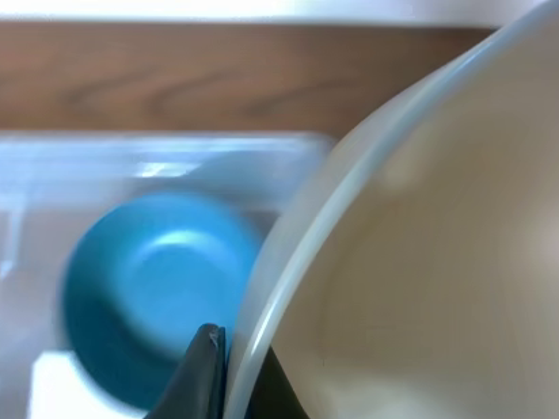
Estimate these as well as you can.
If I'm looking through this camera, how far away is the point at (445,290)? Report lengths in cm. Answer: Somewhere near 14.2 cm.
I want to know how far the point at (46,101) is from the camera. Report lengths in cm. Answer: Roughly 44.6 cm from the viewpoint.
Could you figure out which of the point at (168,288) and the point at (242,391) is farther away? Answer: The point at (168,288) is farther.
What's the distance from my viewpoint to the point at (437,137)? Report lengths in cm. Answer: 12.2 cm.
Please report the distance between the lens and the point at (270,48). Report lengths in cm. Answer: Looks like 45.8 cm.
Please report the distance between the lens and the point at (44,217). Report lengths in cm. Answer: Approximately 41.6 cm.
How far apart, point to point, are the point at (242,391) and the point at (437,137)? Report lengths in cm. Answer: About 8.6 cm, straight-line.
